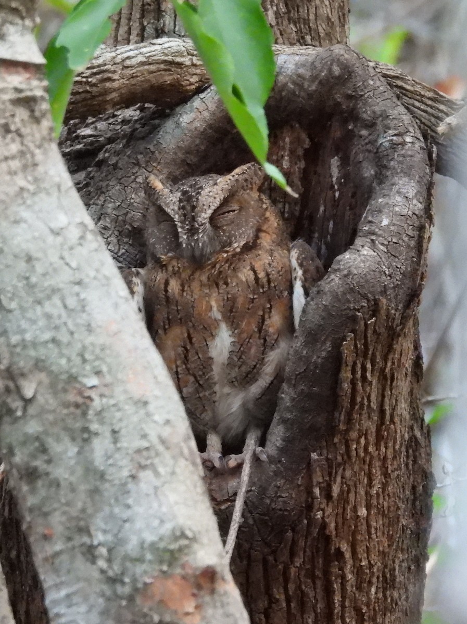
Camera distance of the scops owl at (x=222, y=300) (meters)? approx. 0.691 meters
